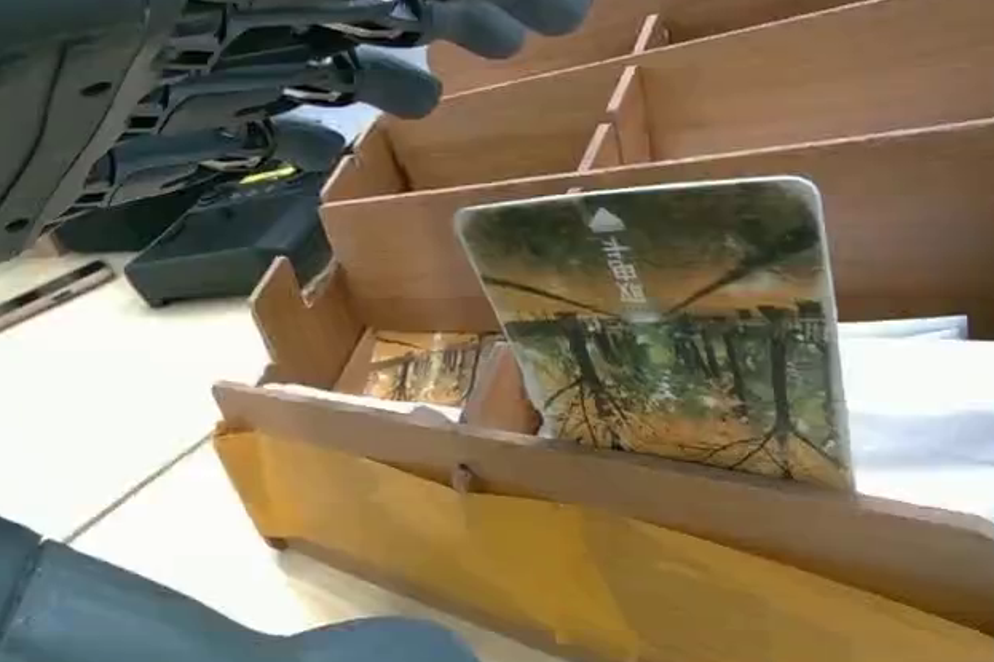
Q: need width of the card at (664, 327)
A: I'd put it at 0.053 m.
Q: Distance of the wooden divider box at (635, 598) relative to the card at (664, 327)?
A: They're about 0.070 m apart.
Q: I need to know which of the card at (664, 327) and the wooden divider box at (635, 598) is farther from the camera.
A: It's the wooden divider box.
